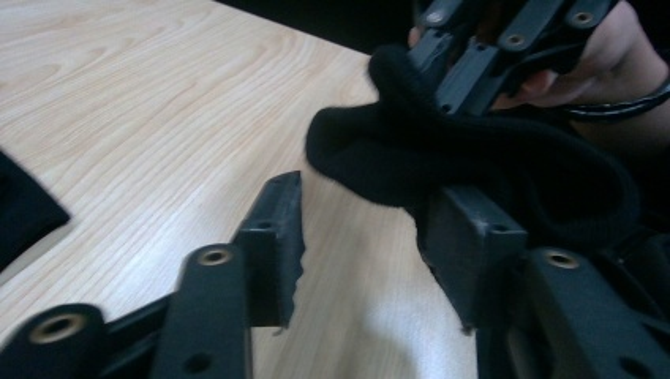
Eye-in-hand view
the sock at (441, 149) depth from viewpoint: 9.2 cm
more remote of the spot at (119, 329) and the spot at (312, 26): the spot at (312, 26)
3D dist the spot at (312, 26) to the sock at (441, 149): 50.7 cm
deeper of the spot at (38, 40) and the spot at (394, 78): the spot at (38, 40)
